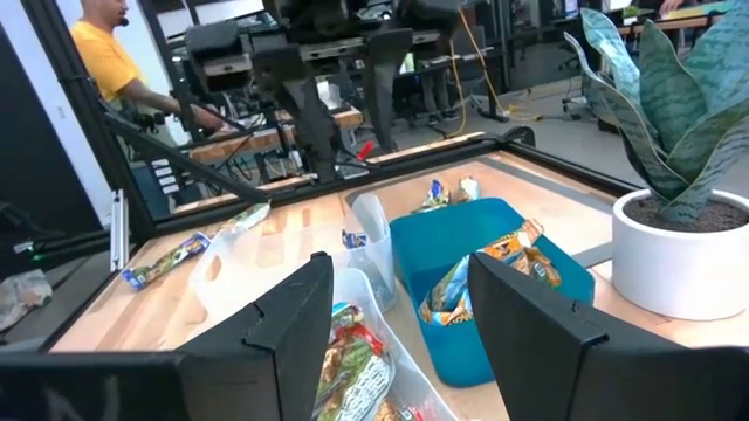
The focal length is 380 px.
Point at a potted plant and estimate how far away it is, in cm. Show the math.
Location: (674, 103)
Endpoints: (657, 28), (657, 312)
Apparent size = 312 - 28 = 284 px
Physical size ≈ 21.1 cm
Distance = focal length · physical size / apparent size = 380 · 21.1 / 284 = 28.2 cm
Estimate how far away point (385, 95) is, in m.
0.26
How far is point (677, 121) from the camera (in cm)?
26.9
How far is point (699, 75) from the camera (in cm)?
27.2
